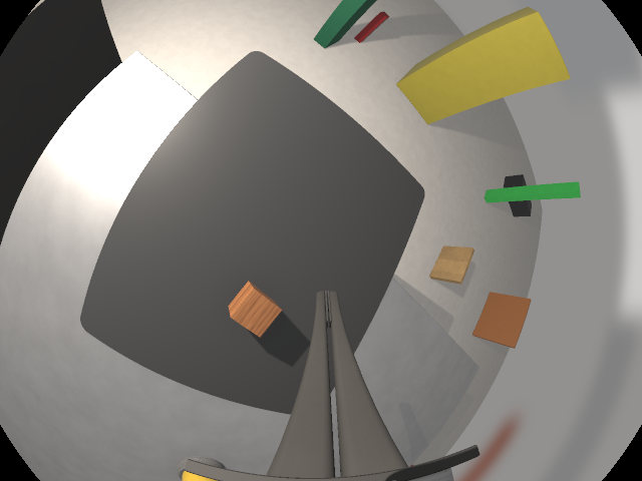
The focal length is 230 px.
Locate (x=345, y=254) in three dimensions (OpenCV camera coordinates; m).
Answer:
(0.034, 0.019, 0.320)

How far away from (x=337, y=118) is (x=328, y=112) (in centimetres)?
1.6

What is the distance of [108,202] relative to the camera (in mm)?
184

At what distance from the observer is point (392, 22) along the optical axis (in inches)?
54.28

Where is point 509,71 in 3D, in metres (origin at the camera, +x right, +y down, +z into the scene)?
(1.063, -0.956, 0.731)

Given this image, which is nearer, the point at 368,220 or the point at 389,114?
the point at 368,220

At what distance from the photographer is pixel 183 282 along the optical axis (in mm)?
228

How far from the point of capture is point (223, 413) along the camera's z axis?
24.4cm

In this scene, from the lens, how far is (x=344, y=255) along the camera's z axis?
0.32 metres

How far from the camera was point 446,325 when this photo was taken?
1668 millimetres

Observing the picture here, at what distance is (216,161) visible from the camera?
0.24 metres

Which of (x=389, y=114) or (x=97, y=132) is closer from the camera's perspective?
(x=97, y=132)

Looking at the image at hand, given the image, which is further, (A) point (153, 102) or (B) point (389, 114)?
(B) point (389, 114)

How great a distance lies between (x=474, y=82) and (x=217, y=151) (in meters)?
1.55

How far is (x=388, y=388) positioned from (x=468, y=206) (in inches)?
75.42

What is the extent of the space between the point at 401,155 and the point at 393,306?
4.122 ft

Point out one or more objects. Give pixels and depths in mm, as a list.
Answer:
- cube (254, 309): 227 mm

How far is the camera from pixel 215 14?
77.9 cm
